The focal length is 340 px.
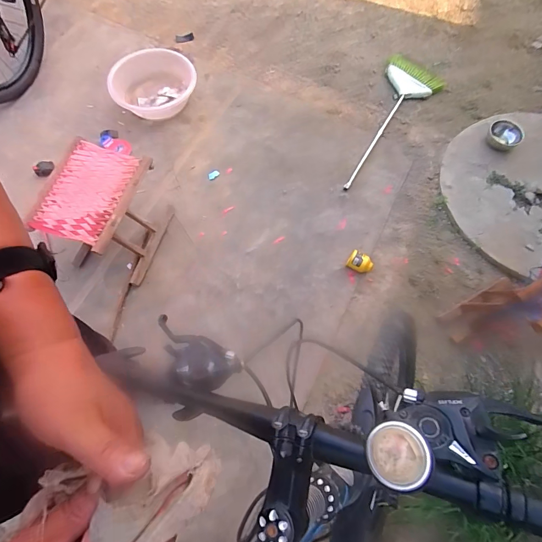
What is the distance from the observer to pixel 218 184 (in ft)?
4.26

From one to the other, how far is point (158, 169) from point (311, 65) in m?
0.83

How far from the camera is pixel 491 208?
4.109 ft

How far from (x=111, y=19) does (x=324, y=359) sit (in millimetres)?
1801

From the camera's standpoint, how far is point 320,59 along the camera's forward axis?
152.0 centimetres

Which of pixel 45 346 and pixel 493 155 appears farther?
pixel 493 155

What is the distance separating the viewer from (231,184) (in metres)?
1.29

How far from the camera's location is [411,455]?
9.53 inches

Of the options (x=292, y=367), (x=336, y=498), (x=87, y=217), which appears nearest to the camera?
(x=336, y=498)

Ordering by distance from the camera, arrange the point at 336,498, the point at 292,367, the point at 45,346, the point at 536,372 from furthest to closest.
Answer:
the point at 536,372
the point at 292,367
the point at 336,498
the point at 45,346

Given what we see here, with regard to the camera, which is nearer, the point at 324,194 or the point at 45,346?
the point at 45,346

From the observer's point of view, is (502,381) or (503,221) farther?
(503,221)

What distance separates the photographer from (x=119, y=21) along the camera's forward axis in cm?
160.2

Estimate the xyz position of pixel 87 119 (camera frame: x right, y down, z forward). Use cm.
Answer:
(-74.2, -61.5, 137.8)

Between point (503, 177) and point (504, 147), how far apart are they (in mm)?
125

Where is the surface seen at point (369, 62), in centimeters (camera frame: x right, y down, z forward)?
(43.7, -92.8, 151.8)

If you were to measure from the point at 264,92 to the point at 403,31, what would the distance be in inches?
29.30

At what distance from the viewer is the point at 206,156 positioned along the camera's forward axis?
133.5cm

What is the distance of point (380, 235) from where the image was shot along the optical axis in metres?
1.24

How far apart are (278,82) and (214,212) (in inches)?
26.72

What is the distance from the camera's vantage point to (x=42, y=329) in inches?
9.78

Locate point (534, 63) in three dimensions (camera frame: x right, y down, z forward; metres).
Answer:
(1.155, -0.911, 1.495)

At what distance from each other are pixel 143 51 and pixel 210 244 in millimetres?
876
